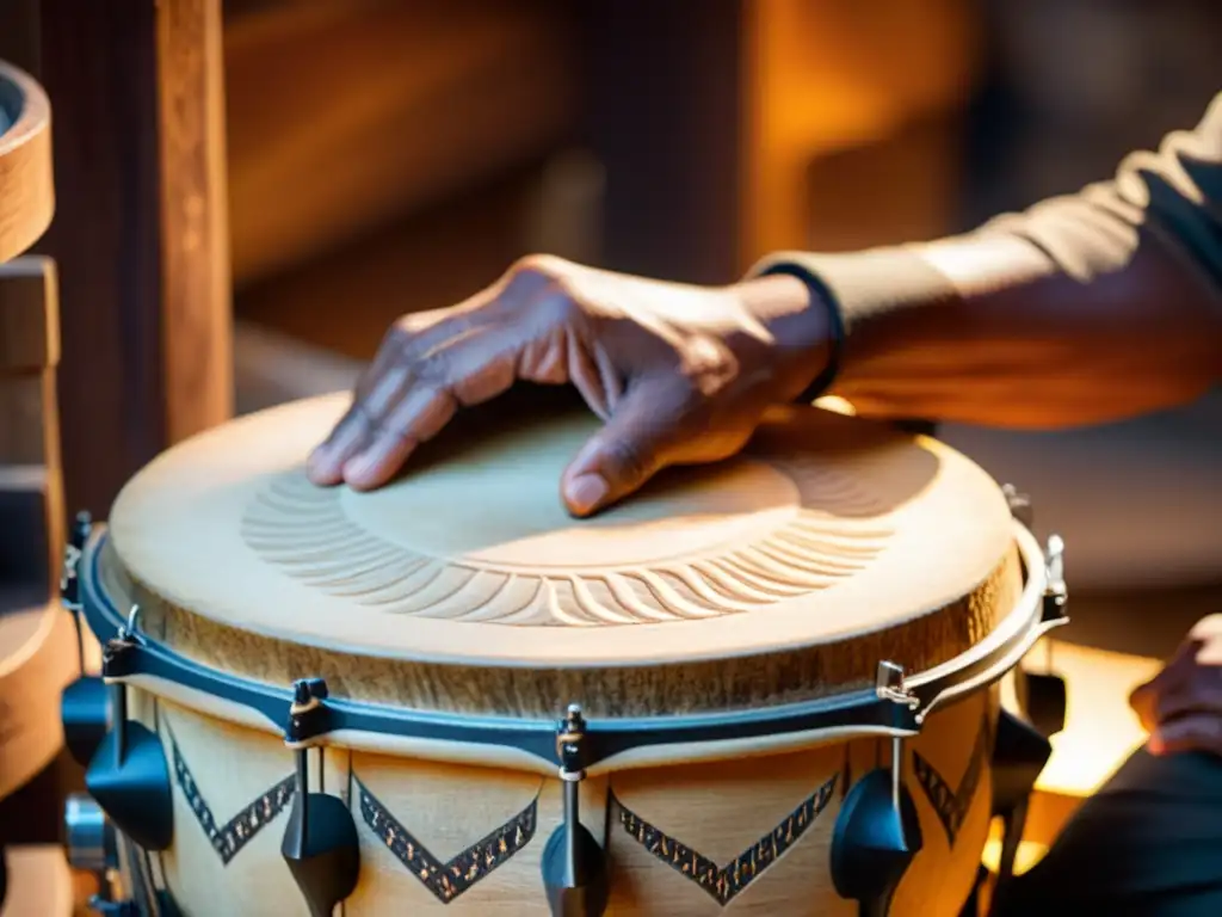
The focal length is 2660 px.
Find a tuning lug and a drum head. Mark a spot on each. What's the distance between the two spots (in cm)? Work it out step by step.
Tuning lug: pixel (131, 759), depth ≈ 97.6 cm
Drum head: pixel (562, 573), depth ≈ 95.7 cm
Difference across the image ≈ 17.3 cm
Depth difference = 97.6 − 95.7 = 1.9 cm
Total distance = √(difference across the image² + depth difference²) = √(17.3² + 1.9²) = 17.4 cm
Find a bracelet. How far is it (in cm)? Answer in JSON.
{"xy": [835, 326], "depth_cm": 110.3}
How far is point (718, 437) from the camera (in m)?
1.053
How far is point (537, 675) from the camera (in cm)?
89.6
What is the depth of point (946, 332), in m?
1.141
